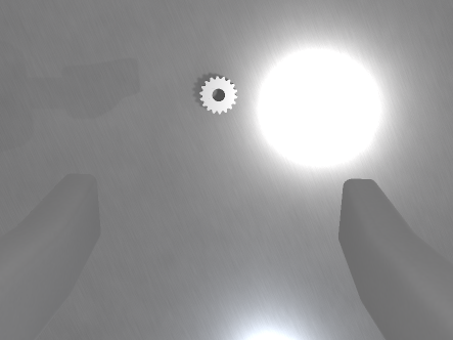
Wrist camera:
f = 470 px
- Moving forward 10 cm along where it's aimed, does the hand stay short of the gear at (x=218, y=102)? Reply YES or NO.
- YES
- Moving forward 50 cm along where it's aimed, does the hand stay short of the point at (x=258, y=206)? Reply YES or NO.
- NO
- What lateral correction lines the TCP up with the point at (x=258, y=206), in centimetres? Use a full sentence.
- To be in line with the point at (x=258, y=206), the fingertips should slide 2.1 cm right.
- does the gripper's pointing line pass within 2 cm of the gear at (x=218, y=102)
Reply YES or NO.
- NO
